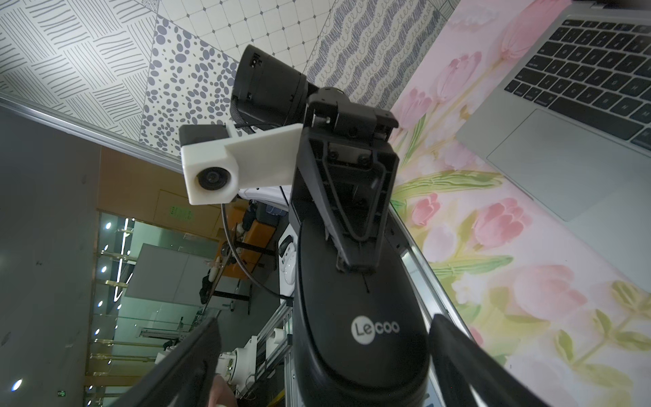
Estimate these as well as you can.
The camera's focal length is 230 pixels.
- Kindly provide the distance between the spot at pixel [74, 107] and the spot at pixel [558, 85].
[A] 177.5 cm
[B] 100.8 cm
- [B] 100.8 cm
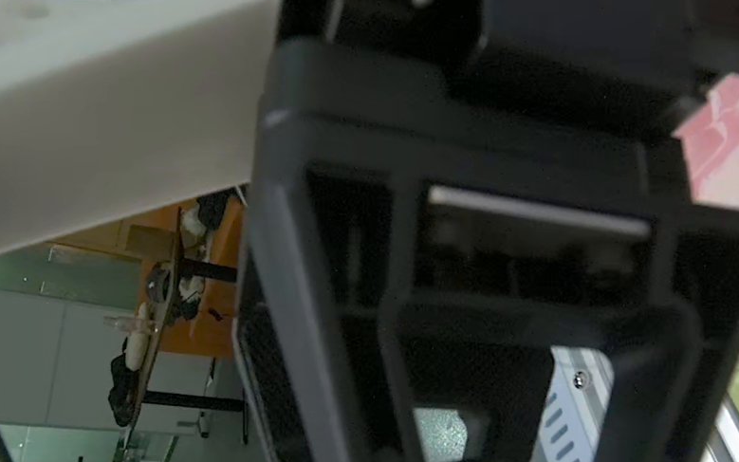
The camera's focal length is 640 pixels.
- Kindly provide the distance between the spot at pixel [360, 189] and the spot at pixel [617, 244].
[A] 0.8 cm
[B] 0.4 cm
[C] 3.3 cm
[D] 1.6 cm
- [C] 3.3 cm
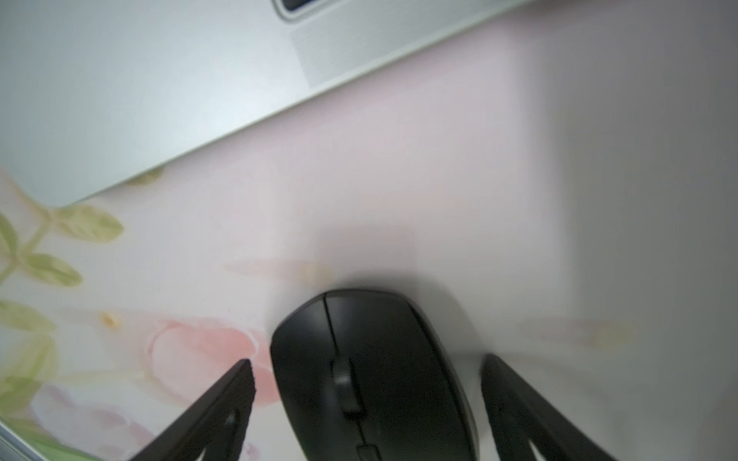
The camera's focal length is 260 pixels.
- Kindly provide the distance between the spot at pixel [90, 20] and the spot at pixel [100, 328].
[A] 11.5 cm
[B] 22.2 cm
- [A] 11.5 cm
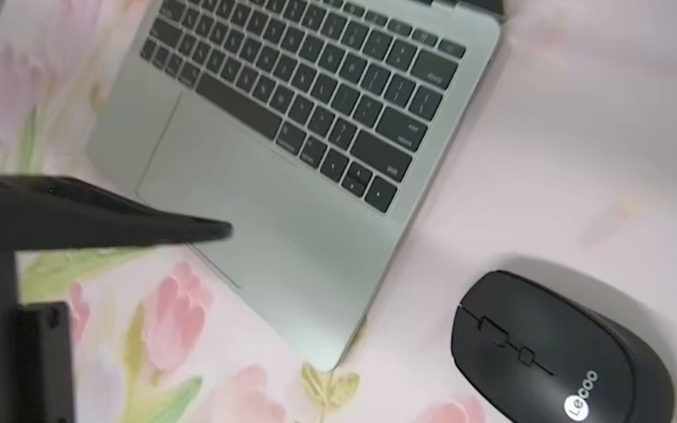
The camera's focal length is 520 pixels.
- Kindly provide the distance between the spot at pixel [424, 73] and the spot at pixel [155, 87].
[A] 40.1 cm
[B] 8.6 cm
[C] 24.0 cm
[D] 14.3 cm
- [C] 24.0 cm
